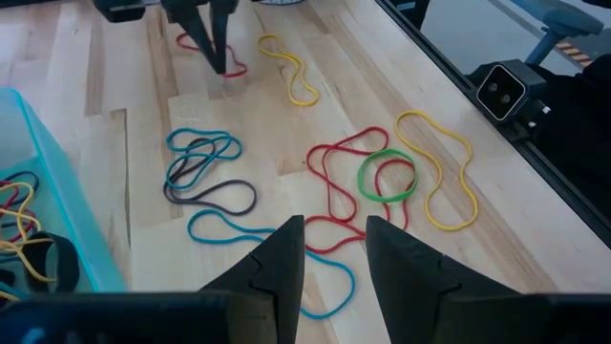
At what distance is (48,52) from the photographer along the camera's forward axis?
0.39 m

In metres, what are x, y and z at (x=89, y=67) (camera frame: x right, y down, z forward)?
(-0.267, -0.131, 0.373)

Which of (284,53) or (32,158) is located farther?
(284,53)

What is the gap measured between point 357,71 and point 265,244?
1.086 feet

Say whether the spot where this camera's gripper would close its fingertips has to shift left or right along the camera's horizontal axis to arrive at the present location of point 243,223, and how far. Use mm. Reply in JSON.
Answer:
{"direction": "left", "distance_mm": 63}

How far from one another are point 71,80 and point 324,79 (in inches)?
11.69

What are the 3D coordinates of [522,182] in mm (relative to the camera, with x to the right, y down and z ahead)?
(197, 6, 281)

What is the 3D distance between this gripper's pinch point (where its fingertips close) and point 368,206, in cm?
16.2

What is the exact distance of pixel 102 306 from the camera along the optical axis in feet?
0.11

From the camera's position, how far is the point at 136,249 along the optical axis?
0.24 meters

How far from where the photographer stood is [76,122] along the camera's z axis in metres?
0.32

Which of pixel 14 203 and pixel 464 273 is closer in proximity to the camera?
pixel 464 273

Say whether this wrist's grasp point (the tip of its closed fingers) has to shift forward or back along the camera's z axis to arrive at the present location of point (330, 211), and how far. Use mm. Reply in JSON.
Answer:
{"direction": "forward", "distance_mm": 154}

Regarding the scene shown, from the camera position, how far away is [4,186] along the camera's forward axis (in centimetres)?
26.6

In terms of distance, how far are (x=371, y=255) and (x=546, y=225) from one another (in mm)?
242

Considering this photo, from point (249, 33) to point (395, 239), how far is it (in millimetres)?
404

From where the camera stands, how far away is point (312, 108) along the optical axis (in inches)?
13.15

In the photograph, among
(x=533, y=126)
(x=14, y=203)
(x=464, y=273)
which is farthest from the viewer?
(x=533, y=126)

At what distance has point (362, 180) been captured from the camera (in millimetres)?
281

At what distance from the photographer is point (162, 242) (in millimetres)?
247

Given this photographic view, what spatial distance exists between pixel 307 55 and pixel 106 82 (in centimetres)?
24.1

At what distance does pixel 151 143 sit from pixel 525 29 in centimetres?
222.3

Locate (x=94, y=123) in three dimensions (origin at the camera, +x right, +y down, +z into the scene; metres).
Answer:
(-0.224, -0.054, 0.320)

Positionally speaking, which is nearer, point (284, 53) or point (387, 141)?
point (387, 141)

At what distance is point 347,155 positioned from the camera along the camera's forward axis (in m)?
0.30

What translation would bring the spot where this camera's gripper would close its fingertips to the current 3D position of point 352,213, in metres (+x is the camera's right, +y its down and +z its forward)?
(0.027, 0.013, 0.152)

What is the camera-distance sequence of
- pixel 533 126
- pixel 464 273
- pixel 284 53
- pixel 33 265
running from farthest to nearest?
pixel 284 53, pixel 533 126, pixel 33 265, pixel 464 273
